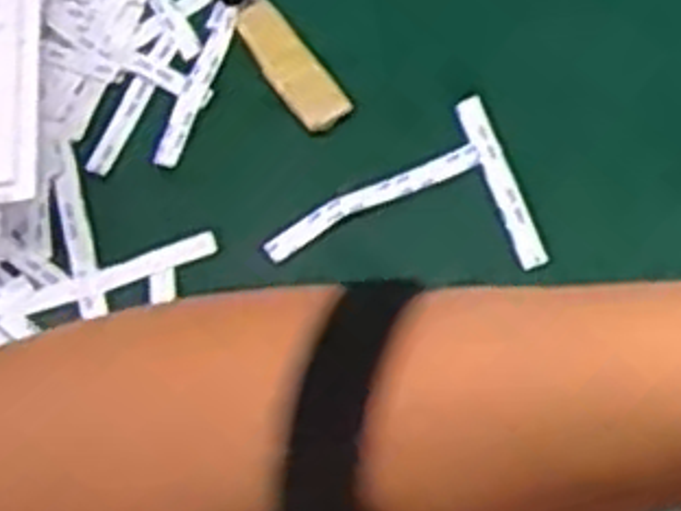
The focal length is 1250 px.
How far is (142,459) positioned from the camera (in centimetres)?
27.4

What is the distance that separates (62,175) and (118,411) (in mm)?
310

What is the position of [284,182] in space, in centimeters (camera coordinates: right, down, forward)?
(-2.5, -3.3, 56.9)

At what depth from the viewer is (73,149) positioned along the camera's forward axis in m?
0.581

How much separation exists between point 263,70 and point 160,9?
0.222ft

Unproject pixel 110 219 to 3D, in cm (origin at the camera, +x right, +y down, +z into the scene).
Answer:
(-10.4, -1.6, 56.9)

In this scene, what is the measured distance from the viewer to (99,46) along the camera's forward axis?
60.0 centimetres

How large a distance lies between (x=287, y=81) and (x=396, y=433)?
348 millimetres

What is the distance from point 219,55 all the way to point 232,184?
7.1 centimetres

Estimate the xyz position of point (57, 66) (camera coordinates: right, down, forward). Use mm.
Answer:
(-133, -89, 592)

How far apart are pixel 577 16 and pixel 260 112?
156 mm

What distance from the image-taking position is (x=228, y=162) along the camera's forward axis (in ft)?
1.889

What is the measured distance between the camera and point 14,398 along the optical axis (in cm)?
29.2

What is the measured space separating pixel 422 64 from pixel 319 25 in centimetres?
5.5

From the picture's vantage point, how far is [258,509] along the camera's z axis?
0.275m

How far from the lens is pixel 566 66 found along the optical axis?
593 mm

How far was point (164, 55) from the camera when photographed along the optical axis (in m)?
0.599

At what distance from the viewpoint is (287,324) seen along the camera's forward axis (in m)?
0.284
